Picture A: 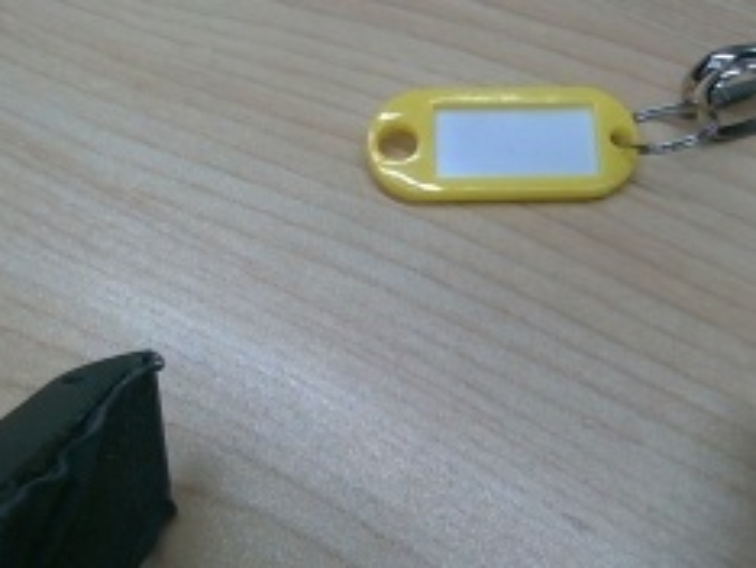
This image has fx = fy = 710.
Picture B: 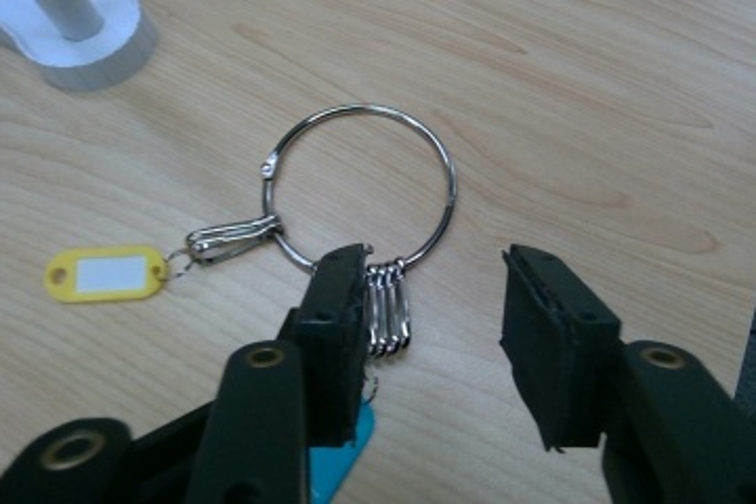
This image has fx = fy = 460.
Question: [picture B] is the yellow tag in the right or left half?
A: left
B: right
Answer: A

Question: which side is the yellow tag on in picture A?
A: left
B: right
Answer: B

